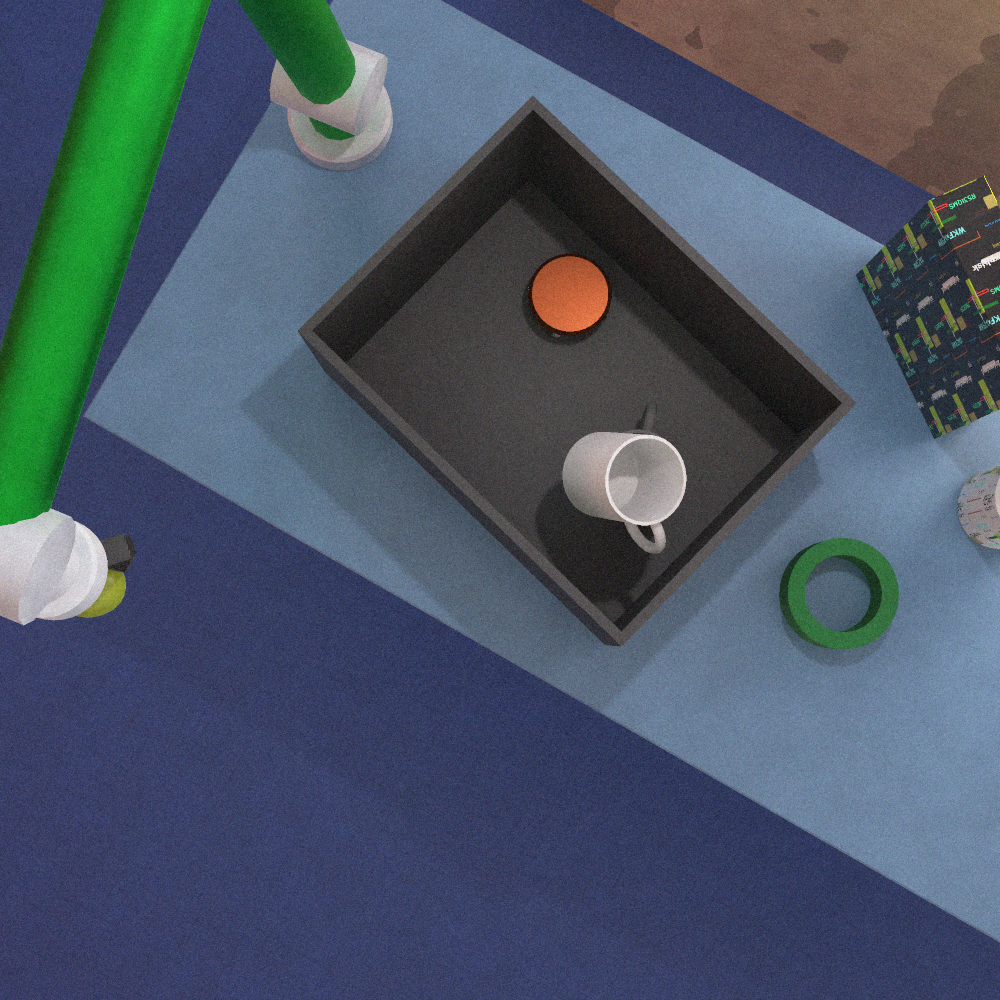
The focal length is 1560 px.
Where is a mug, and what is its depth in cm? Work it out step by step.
Location: (631, 482)
Edges: (574, 445), (676, 508)
Size in pixels = √((676 − 574)² + (508 − 445)²) = 120 px
True size ≈ 11.3 cm
Depth = focal length × true size ÷ size in pixels = 1560 × 11.3 ÷ 120 = 146.9 cm
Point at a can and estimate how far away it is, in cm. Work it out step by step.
Location: (569, 297)
Edges: (569, 254), (569, 340)
Size in pixels = 340 − 254 = 86 px
True size ≈ 8.7 cm
Depth = focal length × true size ÷ size in pixels = 1560 × 8.7 ÷ 86 = 157.8 cm
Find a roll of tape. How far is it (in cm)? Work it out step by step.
Location: (875, 578)
Edges: (779, 593), (898, 593)
Size in pixels = 898 − 779 = 119 px
True size ≈ 11.6 cm
Depth = focal length × true size ÷ size in pixels = 1560 × 11.6 ÷ 119 = 152.1 cm
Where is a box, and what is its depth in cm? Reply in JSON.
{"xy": [944, 305], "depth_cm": 140.9}
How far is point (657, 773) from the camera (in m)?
2.226
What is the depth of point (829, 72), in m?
2.106
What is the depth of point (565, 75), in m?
1.633
